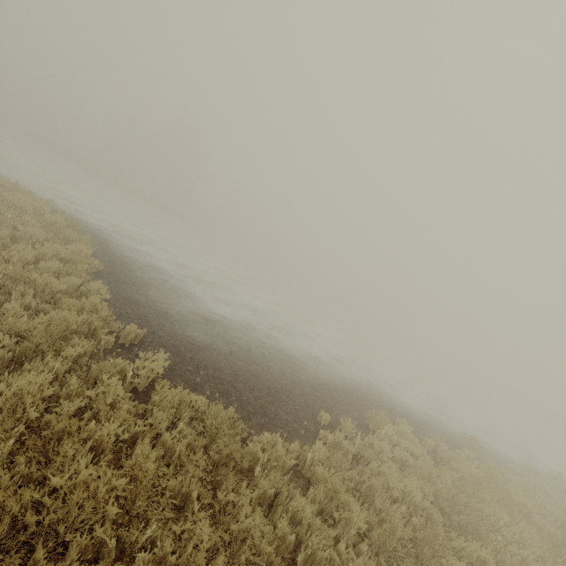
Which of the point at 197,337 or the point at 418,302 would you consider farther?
the point at 418,302

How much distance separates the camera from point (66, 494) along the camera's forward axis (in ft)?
9.33

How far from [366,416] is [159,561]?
7.04 m

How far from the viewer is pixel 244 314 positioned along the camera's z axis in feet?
44.2

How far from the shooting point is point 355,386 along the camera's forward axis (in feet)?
38.0

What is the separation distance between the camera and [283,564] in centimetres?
349

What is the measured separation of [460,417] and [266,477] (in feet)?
55.0

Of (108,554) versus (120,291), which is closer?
(108,554)

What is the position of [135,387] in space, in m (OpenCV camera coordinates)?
(-2.65, 1.89, 5.09)

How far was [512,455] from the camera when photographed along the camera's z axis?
14164mm

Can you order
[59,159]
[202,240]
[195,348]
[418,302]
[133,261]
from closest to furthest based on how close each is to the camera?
[195,348]
[133,261]
[202,240]
[59,159]
[418,302]

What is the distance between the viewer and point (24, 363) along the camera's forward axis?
4.34 m

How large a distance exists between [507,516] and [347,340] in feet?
49.8

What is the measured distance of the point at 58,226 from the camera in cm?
1080

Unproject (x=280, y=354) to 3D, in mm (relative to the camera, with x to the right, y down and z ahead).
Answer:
(-84, 2704, 10750)

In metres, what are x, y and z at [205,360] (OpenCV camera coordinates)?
(-2.01, 2.01, 7.34)

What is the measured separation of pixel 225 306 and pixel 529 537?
1151cm

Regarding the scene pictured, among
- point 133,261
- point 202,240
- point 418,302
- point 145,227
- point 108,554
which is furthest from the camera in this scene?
point 418,302

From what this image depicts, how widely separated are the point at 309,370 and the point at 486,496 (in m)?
5.75

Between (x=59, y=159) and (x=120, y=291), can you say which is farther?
(x=59, y=159)
